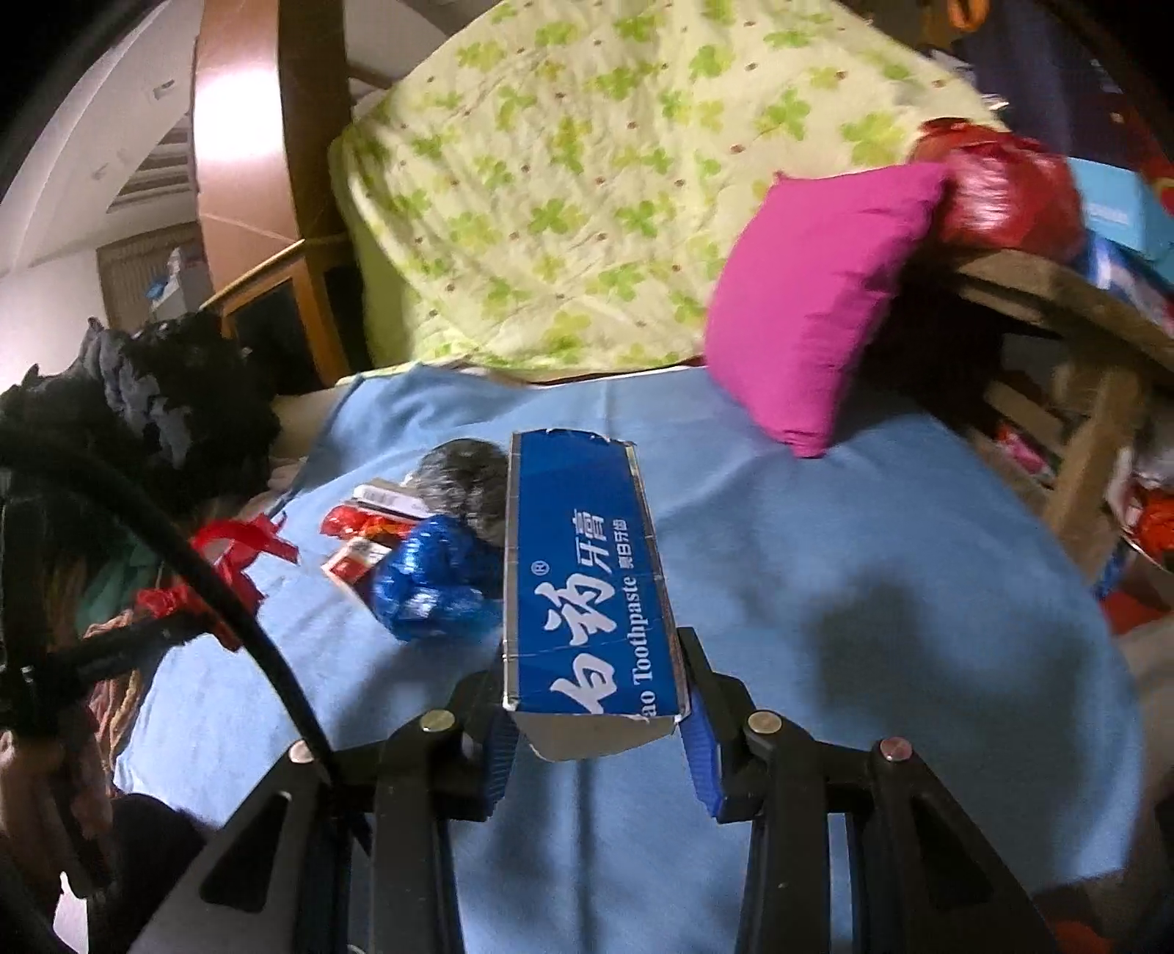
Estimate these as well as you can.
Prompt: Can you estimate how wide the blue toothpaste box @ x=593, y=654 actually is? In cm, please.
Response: 4.0

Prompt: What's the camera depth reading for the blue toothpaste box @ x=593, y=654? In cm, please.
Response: 9.9

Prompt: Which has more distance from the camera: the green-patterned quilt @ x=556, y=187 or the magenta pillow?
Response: green-patterned quilt

